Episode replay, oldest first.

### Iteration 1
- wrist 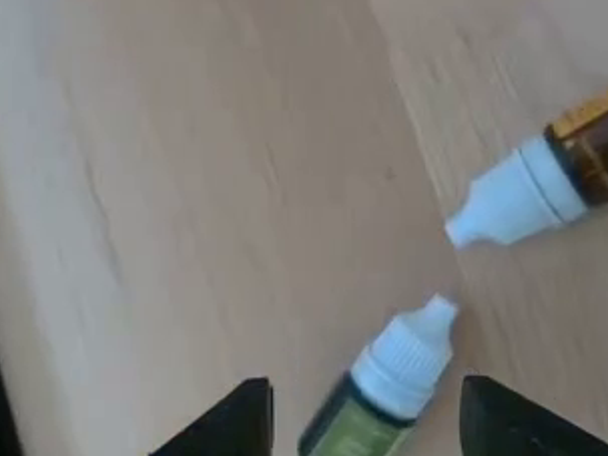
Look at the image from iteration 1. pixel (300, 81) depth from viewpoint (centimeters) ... 16.1

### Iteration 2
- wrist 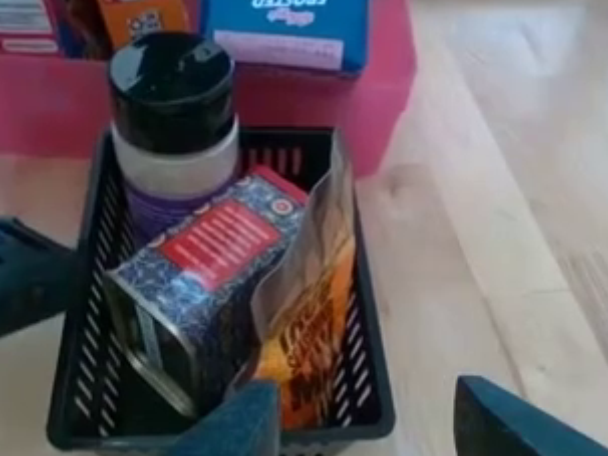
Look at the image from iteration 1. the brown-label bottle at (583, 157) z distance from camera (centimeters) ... 11.5
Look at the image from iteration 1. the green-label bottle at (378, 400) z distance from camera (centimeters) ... 13.4
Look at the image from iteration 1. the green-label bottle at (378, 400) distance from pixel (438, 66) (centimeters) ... 7.3
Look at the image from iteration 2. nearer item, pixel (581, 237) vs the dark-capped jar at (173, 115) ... dark-capped jar at (173, 115)
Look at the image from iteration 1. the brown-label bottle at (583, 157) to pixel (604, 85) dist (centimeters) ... 2.3
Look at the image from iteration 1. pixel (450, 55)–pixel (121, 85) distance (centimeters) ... 9.5
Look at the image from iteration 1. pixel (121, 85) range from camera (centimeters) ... 18.9
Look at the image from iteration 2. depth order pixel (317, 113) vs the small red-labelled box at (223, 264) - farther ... pixel (317, 113)
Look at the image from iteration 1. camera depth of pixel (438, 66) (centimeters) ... 14.5
